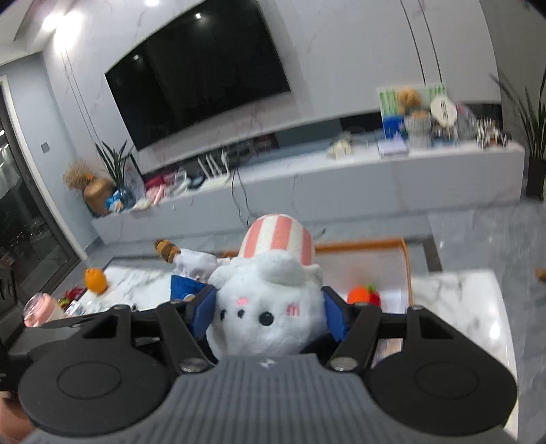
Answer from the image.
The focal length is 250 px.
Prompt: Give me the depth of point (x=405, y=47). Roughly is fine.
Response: 3 ft

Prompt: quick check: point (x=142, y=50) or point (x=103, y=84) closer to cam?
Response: Point (x=142, y=50)

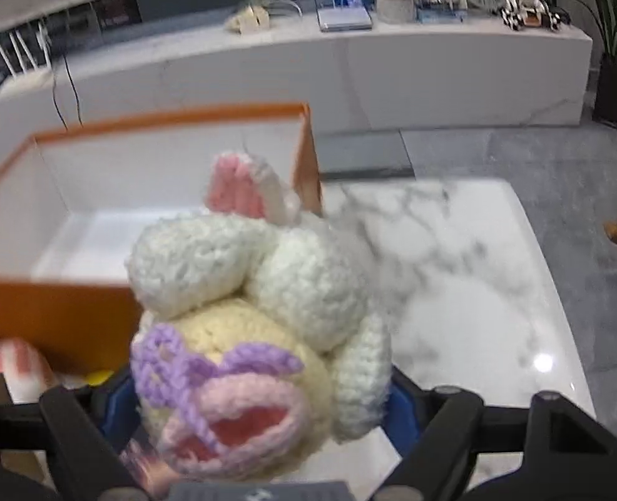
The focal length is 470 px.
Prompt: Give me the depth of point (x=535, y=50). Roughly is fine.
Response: 4 ft

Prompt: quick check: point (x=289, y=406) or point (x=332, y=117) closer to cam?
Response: Point (x=289, y=406)

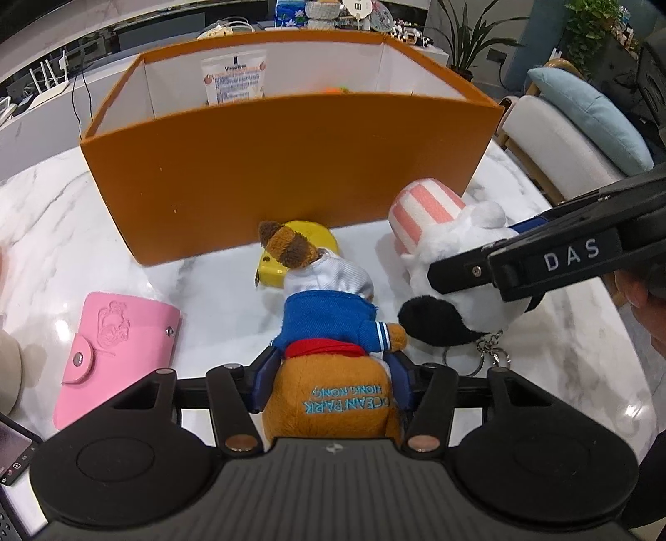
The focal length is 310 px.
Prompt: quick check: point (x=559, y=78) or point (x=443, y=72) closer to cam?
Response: Point (x=443, y=72)

